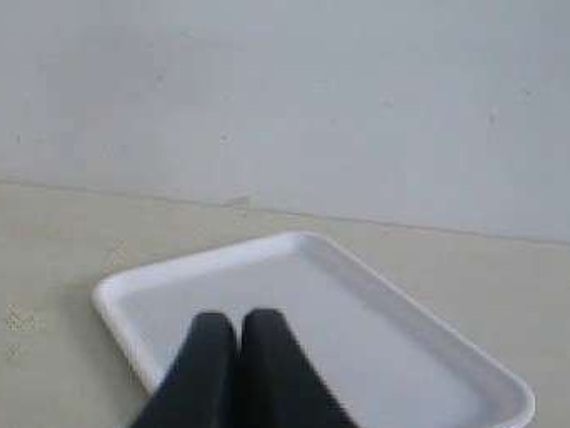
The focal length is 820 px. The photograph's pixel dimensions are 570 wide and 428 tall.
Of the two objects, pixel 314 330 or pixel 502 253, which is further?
pixel 502 253

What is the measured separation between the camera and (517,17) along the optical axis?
23.70 inches

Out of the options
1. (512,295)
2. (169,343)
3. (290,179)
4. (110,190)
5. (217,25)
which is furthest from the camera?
(110,190)

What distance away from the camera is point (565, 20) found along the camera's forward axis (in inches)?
23.44

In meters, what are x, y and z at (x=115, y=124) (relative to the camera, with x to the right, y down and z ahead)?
(-0.151, -0.080, 0.724)

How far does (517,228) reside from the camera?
0.68 meters

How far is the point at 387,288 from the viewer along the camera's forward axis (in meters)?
0.59

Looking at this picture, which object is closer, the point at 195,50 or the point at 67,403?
the point at 67,403

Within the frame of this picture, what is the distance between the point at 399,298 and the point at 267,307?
3.59 inches

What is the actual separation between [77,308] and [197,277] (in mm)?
91

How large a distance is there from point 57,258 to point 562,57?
413 millimetres

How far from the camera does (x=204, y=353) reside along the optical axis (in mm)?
102

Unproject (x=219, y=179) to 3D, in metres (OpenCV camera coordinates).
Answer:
(-0.059, -0.031, 0.727)

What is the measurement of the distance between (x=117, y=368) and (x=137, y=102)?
27.3 centimetres

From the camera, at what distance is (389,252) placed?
2.167ft

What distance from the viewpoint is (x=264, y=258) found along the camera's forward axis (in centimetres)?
64.6

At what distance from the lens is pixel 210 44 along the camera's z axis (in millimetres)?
666

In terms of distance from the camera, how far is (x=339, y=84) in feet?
2.16

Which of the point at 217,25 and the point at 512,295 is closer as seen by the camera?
the point at 512,295

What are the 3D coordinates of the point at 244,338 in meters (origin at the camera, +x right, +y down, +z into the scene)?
(-0.005, 0.016, 0.108)

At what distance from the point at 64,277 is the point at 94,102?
0.581 ft

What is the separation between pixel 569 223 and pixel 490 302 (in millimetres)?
123

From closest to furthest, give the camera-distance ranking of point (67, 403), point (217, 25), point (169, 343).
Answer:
point (67, 403)
point (169, 343)
point (217, 25)
